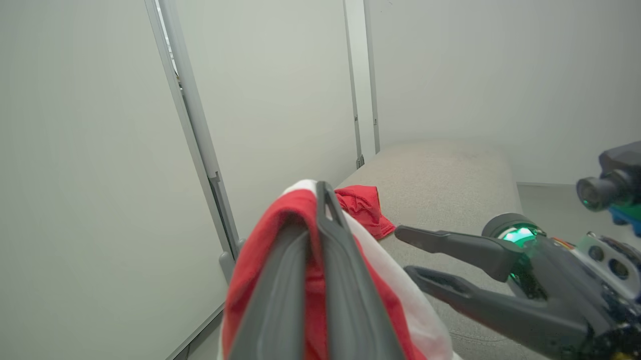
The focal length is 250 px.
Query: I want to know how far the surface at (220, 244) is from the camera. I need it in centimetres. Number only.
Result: 79.1
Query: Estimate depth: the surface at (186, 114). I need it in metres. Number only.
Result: 0.669
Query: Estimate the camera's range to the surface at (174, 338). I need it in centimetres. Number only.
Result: 66.9
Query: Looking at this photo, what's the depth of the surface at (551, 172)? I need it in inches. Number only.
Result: 46.4
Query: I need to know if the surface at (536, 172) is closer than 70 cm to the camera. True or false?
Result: false
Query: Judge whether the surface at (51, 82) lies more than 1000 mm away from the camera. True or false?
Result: false
